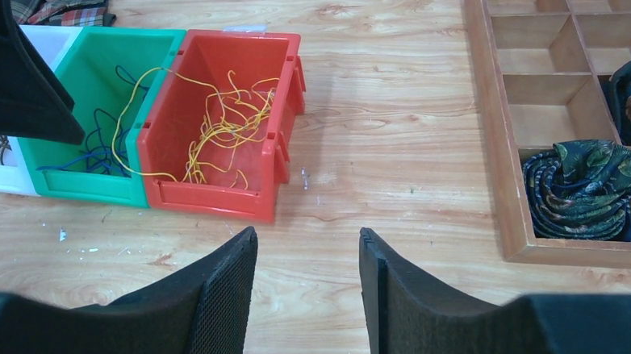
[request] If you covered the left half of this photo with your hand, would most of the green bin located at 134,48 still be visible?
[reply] no
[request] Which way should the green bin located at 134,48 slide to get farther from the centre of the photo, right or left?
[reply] left
